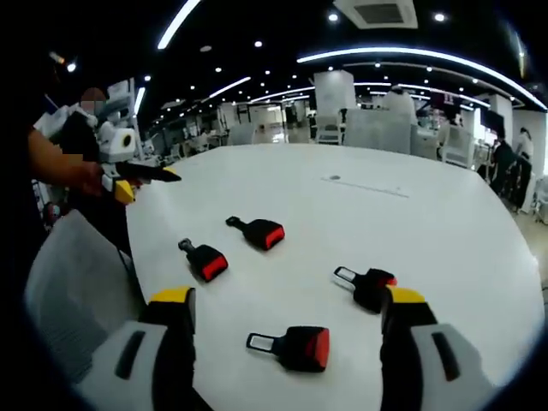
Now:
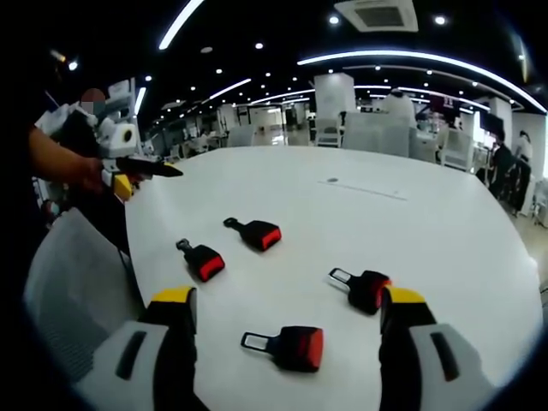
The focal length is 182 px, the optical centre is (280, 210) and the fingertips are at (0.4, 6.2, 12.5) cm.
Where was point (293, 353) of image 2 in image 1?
[300, 354]
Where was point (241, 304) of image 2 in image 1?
[245, 304]
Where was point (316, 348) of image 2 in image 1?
[323, 348]
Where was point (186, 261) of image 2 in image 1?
[188, 261]
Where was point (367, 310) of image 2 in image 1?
[373, 308]
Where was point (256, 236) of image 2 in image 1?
[259, 235]
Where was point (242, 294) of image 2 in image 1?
[246, 293]
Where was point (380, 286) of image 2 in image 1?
[384, 285]
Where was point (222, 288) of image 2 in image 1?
[225, 288]
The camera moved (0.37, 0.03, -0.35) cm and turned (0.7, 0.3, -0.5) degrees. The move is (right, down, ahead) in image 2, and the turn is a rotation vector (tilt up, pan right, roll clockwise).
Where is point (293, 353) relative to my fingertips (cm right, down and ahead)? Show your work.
In image 1: (300, 354)
Lens distortion: too large to triangulate
Estimated depth ≈ 13.3 cm
Right of the camera ≈ 1.2 cm
Down from the camera ≈ 13.5 cm
From the fingertips = (right, down, depth) - fingertips = (1.2, 13.5, 13.3) - (0.4, 6.2, 12.5) = (0.8, 7.3, 0.8) cm
Between the fingers? no
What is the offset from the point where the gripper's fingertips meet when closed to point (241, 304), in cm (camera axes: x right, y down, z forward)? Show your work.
In image 1: (245, 304)
Lens distortion: too large to triangulate
Estimated depth ≈ 21.7 cm
Right of the camera ≈ -5.3 cm
Down from the camera ≈ 12.6 cm
From the fingertips = (right, down, depth) - fingertips = (-5.3, 12.6, 21.7) - (0.4, 6.2, 12.5) = (-5.7, 6.4, 9.2) cm
Between the fingers? no
